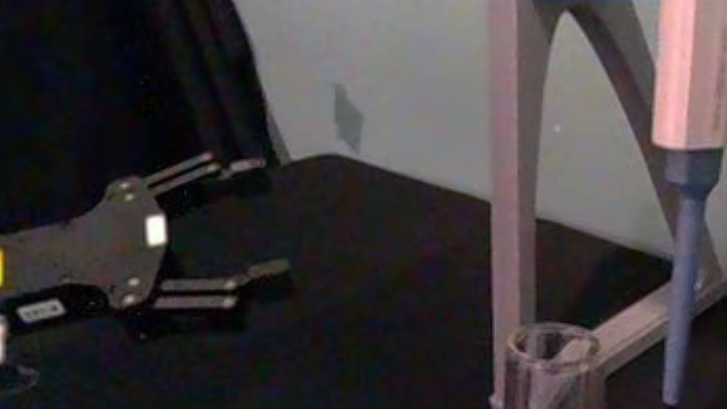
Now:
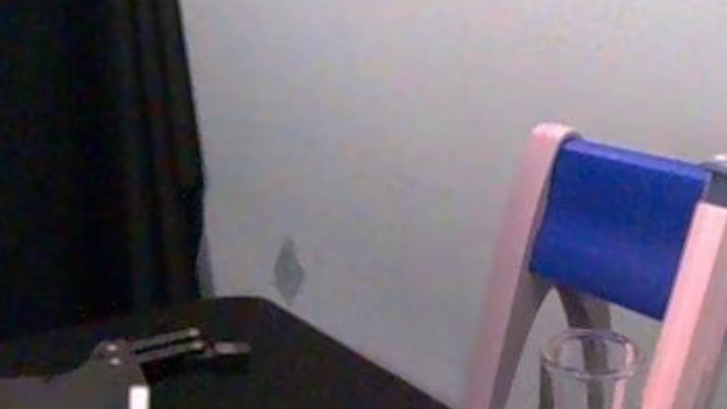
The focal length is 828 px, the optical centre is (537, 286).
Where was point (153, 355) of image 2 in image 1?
[169, 186]
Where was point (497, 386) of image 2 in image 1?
[521, 138]
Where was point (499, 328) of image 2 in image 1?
[509, 69]
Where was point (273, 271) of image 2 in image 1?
[334, 123]
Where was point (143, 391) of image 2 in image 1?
[159, 219]
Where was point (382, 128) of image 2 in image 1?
out of view
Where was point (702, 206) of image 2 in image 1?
out of view
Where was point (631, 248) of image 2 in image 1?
out of view
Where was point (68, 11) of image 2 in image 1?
out of view
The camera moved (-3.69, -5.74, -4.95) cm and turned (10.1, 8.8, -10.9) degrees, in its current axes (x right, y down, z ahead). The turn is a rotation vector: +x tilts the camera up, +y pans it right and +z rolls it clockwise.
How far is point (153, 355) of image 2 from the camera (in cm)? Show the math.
Same point in image 1: (169, 186)
Lens distortion: small
With the camera's turn undone = (169, 186) rotated by (-10.1, -8.8, 10.9) degrees = (25, 245)
Disparity in x = 25 − 153 = -128 px
Pixels from centre = 25 − 537 = -512 px
Depth = (focal length × move right − pixels from centre × move ahead) ÷ disparity = (828 × (-3.69) − (-512) × (-4.95)) ÷ (-128) = (-3055.32 − 2534.4) ÷ (-128) = -5589.72 ÷ (-128) = 43.7 cm
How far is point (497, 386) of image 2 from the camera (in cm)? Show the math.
Same point in image 1: (521, 138)
Lens distortion: small
With the camera's turn undone = (521, 138) rotated by (-10.1, -8.8, 10.9) degrees = (409, 272)
Disparity in y = 272 − 386 = -114 px
Pixels from centre = 272 − 286 = -14 px
Depth = (focal length × move down − pixels from centre × move ahead) ÷ disparity = (828 × (-5.74) − (-14) × (-4.95)) ÷ (-114) = (-4752.72 − 69.3) ÷ (-114) = -4822.02 ÷ (-114) = 42.3 cm
